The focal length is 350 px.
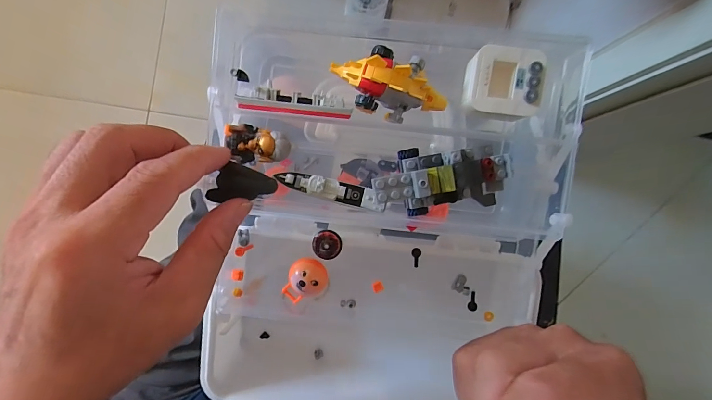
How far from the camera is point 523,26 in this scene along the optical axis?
0.59 m

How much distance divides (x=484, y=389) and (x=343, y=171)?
166 millimetres

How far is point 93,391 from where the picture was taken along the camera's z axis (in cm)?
16.0

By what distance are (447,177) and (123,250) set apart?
17.0 cm

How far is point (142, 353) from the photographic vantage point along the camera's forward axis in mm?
165

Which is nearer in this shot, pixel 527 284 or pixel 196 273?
pixel 196 273

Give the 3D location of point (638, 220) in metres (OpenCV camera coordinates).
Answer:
(0.737, 0.055, 0.917)

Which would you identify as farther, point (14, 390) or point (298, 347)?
point (298, 347)

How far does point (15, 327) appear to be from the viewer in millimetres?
147

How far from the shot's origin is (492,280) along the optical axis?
0.30 metres

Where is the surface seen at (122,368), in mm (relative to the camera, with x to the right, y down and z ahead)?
(-108, 78, 163)

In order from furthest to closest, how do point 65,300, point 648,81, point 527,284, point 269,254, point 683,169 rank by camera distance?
point 683,169
point 648,81
point 269,254
point 527,284
point 65,300

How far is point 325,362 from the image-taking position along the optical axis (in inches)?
14.18

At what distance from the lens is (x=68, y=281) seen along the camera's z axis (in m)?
0.14

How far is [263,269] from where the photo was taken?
0.36m

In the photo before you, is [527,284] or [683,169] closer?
[527,284]

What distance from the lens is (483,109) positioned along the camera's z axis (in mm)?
215

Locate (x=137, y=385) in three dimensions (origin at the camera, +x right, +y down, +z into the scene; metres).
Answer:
(-0.221, 0.189, 0.357)

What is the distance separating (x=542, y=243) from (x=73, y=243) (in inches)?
10.50

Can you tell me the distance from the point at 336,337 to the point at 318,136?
20.8cm

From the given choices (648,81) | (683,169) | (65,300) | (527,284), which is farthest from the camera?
(683,169)

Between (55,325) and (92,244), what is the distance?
0.04 m

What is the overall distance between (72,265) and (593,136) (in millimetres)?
1041
